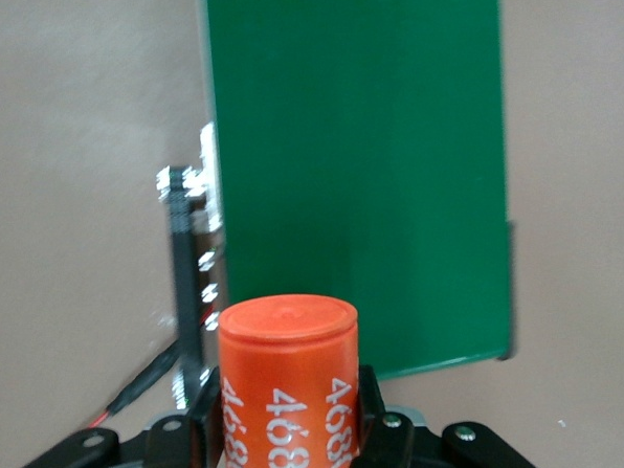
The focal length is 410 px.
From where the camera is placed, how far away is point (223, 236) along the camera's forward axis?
7.21 inches

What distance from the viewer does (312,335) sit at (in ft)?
0.37

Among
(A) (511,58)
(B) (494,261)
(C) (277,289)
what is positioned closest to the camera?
(C) (277,289)

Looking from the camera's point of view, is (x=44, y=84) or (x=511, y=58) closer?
(x=44, y=84)

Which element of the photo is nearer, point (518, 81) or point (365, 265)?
point (365, 265)

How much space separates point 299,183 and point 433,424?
0.707 ft

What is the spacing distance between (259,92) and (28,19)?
0.14m

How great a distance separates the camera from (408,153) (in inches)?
7.84

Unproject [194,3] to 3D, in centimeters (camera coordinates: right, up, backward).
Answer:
(-7.0, 13.6, -23.9)

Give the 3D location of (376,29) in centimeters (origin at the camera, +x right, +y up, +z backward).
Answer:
(3.1, 9.7, -19.1)

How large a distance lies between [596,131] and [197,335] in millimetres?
327

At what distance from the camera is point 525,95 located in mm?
294

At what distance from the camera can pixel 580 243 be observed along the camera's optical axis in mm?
314

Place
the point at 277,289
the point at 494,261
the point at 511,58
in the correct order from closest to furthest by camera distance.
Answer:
the point at 277,289, the point at 494,261, the point at 511,58

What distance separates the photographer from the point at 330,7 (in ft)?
0.61

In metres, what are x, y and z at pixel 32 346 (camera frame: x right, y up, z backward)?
(-0.158, -0.063, -0.230)

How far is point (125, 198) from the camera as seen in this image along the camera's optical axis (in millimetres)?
237

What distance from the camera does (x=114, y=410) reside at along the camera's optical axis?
24.0 cm

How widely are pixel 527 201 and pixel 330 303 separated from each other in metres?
0.23

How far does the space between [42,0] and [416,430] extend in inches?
10.85

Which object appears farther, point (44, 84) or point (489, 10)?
point (44, 84)

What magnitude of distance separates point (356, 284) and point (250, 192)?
68mm

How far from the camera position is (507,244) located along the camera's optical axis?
0.21 metres
